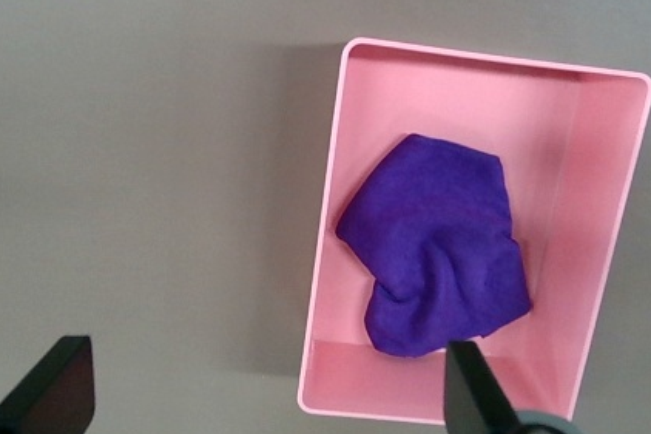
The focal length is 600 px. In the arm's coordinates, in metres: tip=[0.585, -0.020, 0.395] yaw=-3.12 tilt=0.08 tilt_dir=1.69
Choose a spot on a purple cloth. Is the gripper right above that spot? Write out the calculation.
Purple cloth: at (426, 221)
Spot straight below the gripper: (295, 116)
Gap right in the picture ≈ 0.120 m
Gap up in the picture ≈ -0.099 m
Picture right, in the arm's axes = (cos(yaw), sin(yaw)) = (cos(-3.12), sin(-3.12)) = (-1.000, -0.022)
Picture up, in the arm's axes = (-sin(yaw), cos(yaw)) = (0.022, -1.000)
Move = gap right × picture right + gap up × picture up = 0.120 × (-1.000, -0.022) + (-0.099) × (0.022, -1.000) = (-0.122, 0.096) m
New position = tip + move = (0.585, -0.020) + (-0.122, 0.096) = (0.463, 0.076) m
Length of the move = √((-0.122)² + 0.096²) = 0.155 m
Lined up (within 0.02 m)? 0.155 ≥ 0.02, so no
